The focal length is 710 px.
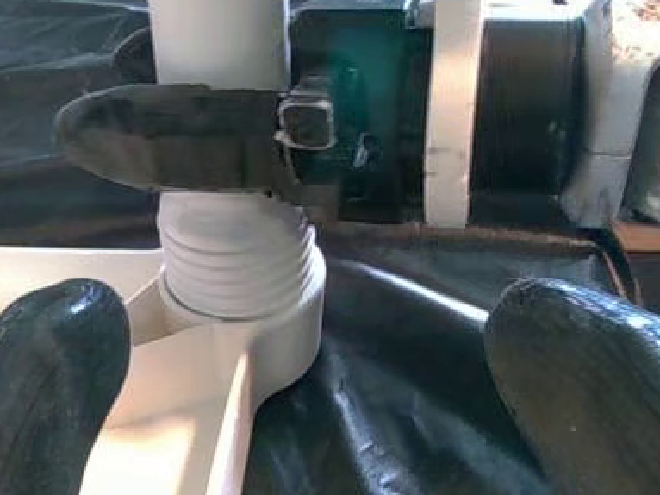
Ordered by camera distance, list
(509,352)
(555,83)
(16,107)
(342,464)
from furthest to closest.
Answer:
(16,107), (342,464), (555,83), (509,352)

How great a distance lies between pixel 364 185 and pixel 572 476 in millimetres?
97

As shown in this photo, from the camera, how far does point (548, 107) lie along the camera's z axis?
0.156m

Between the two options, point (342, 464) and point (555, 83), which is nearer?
point (555, 83)

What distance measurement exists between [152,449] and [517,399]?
0.131 metres

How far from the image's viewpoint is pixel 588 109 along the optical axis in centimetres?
15.4

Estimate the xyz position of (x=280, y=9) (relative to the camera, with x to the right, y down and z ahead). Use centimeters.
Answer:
(-1.3, -5.9, 17.4)

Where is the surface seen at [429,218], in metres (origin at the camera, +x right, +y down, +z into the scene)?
(0.023, -0.007, 0.168)

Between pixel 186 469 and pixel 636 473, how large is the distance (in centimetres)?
14.6

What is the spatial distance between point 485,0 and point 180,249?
107 mm

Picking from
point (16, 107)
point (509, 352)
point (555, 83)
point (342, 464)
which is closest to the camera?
point (509, 352)

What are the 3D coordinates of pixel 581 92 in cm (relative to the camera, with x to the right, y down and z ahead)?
(5.3, -3.3, 15.6)

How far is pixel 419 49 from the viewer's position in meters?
0.158

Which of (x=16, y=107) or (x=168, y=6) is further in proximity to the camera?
(x=16, y=107)

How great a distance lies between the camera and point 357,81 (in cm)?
16.2

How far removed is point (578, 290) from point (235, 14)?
110 millimetres

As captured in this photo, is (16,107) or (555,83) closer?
(555,83)

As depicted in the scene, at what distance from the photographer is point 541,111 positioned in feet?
0.514

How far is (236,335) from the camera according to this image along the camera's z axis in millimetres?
208

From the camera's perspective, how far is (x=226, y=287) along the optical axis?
20.5 cm

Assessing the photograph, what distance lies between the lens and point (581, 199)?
166 millimetres

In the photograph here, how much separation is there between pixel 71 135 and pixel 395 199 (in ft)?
0.269

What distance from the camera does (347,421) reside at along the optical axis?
0.223 m
